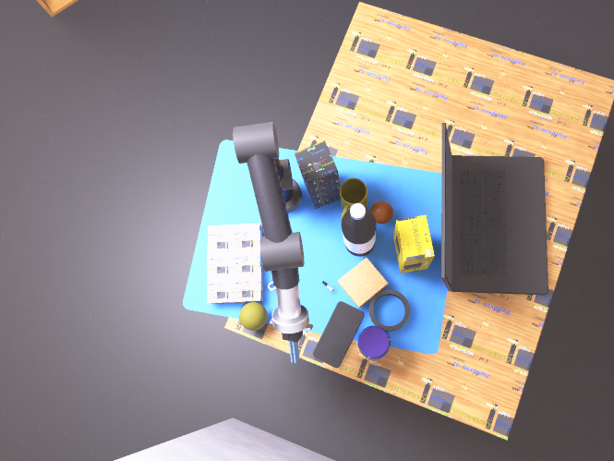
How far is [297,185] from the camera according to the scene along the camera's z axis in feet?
4.970

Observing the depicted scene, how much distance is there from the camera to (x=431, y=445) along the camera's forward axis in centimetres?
198.9

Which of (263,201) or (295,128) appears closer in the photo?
(263,201)

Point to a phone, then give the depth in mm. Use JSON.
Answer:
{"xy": [338, 334], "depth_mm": 1450}

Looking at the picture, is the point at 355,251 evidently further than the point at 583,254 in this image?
No

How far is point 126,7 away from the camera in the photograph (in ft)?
8.076

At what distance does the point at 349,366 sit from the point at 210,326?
32.66 inches

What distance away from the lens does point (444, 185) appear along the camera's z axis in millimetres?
1292

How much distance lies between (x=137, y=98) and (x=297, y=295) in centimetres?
145.6

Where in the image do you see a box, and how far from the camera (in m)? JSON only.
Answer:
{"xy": [413, 244], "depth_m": 1.313}

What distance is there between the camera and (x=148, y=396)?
211.5cm

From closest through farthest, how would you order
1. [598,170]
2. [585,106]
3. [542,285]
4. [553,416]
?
[542,285] → [585,106] → [553,416] → [598,170]

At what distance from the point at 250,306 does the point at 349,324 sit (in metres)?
0.238

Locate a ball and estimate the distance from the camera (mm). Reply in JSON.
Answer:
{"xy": [382, 212], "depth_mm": 1456}

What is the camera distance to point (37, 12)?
249.6 centimetres

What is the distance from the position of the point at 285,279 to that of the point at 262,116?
1.241 metres

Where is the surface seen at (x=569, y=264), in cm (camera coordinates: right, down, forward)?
(90.1, 11.7, 207.2)

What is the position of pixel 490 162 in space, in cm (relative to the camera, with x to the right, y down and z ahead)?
(45.6, -17.0, 150.3)

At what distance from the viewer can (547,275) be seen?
4.688 ft

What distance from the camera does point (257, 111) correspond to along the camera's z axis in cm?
230.9
